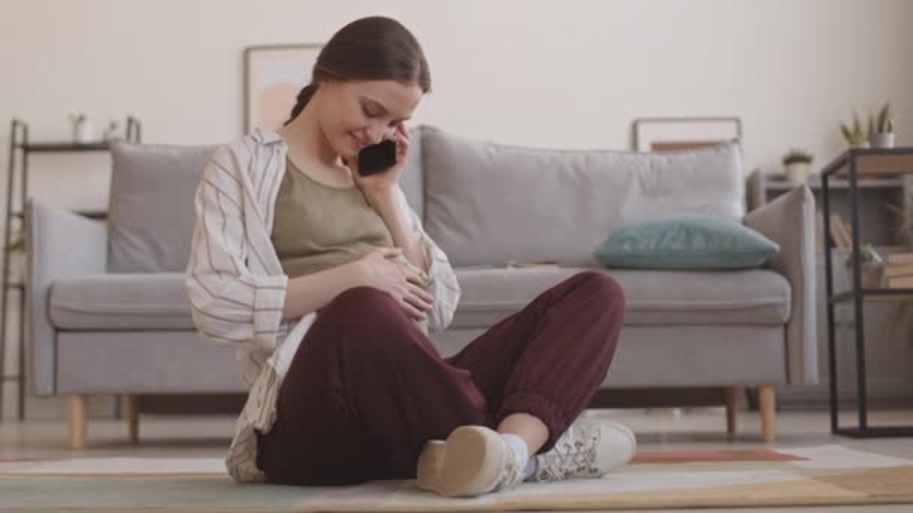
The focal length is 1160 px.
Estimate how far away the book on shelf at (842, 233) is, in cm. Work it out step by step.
Opposite edges: (837, 214), (841, 248)
Physical size ≈ 14.4 cm
Size in the image = √((841 - 837)² + (248 - 214)²) = 34 px
Depth = focal length · physical size / size in the image = 1160 · 14.4 / 34 = 491.3 cm
